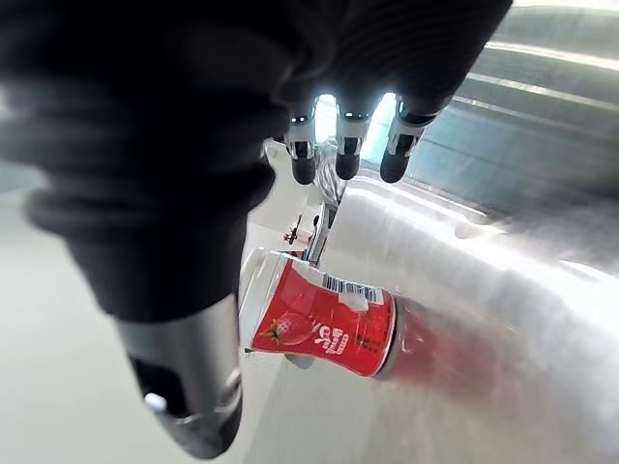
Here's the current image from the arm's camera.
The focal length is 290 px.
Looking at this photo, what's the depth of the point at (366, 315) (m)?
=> 0.194m
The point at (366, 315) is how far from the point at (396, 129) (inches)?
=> 4.6in
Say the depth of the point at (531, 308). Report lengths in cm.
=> 13.5cm
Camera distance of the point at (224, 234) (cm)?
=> 6.0cm
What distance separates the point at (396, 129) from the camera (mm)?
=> 134mm
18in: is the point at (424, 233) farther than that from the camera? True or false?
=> false
